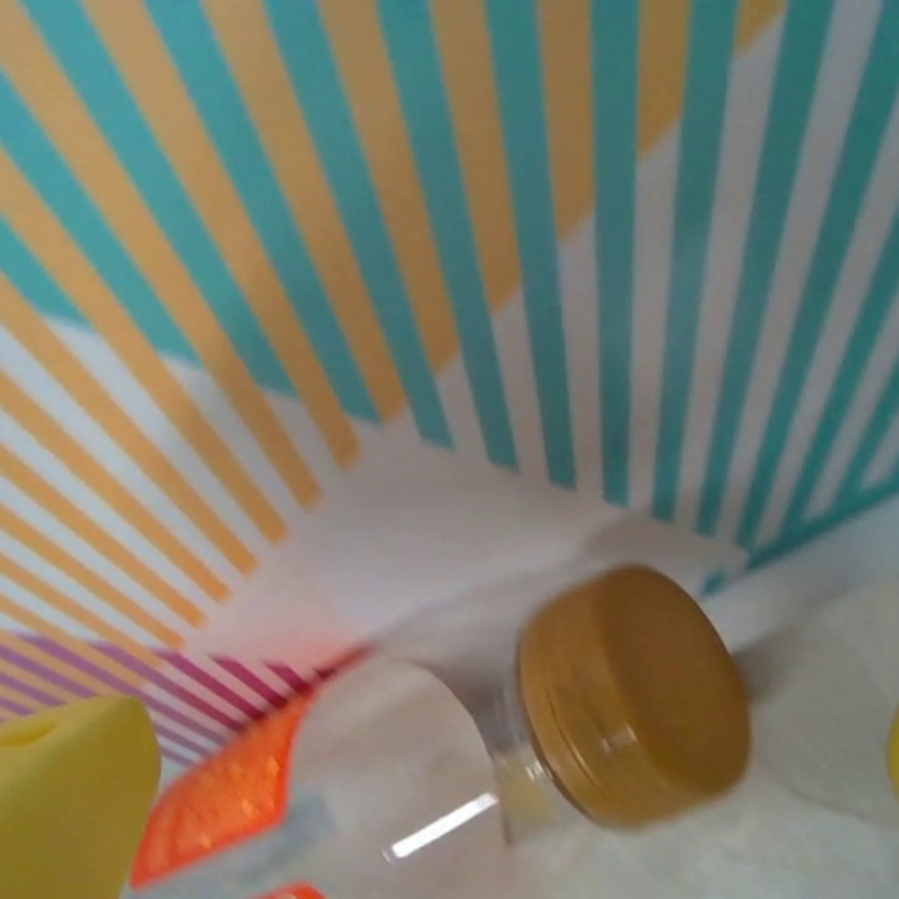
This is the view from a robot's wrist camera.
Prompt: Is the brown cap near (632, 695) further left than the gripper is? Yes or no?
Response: no

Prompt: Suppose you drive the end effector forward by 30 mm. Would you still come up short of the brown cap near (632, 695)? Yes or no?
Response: no

